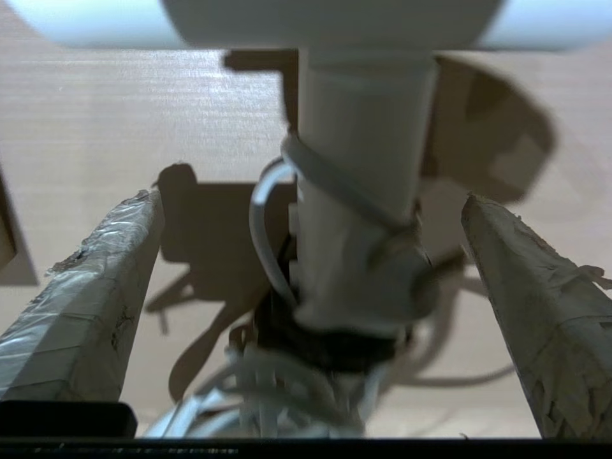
Find the distance between the spot at [187, 339] and the camera. (Unit: m) No need to be exact. Format: JSON
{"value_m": 0.19}
Find the distance between the spot at [112, 279] and the camera. (Unit: m) No need to be exact. Format: JSON
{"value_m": 0.09}
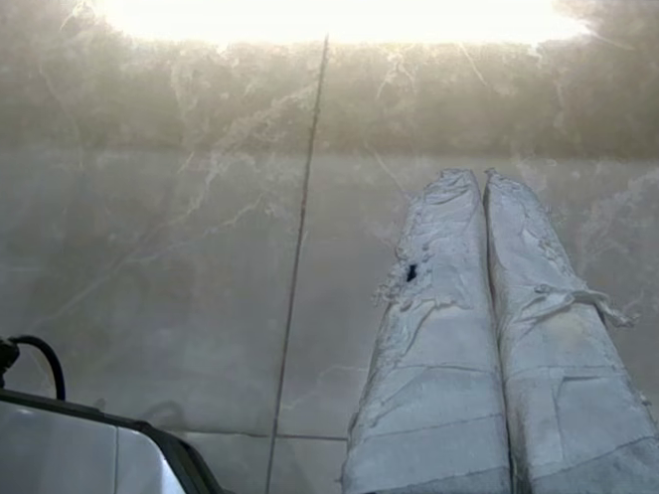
Find the distance between the spot at [388, 67] and the camera. (Unit: m) No need to be exact. Format: JSON
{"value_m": 0.78}
Find the distance between the spot at [157, 293] and the camera. (Unit: m) No need to be exact. Format: JSON
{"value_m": 0.71}
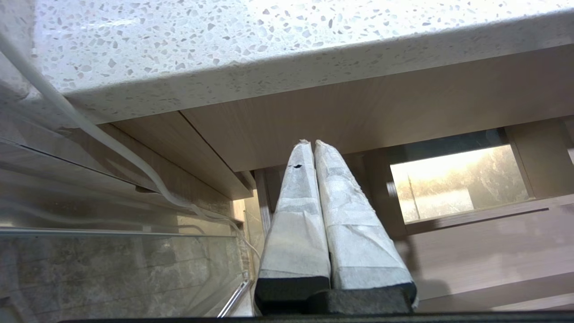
Find the distance between the spot at [435, 225] and the camera. (Unit: m) No need to be exact. Format: JSON
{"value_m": 0.64}
Find the distance between the spot at [528, 201] and the camera. (Unit: m) No need to be exact. Format: JSON
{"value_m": 0.66}
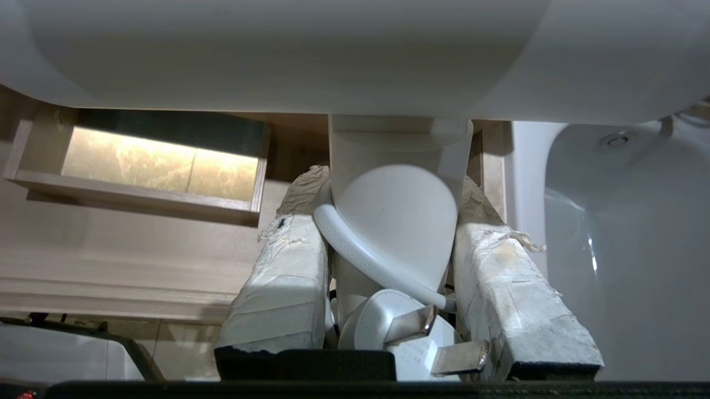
Find the distance between the spot at [242, 234] and the camera. (Unit: m) No need to be exact. Format: JSON
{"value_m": 0.78}
Find the distance between the open drawer at [141, 190] and the camera. (Unit: m) No need to be exact. Format: JSON
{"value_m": 0.64}
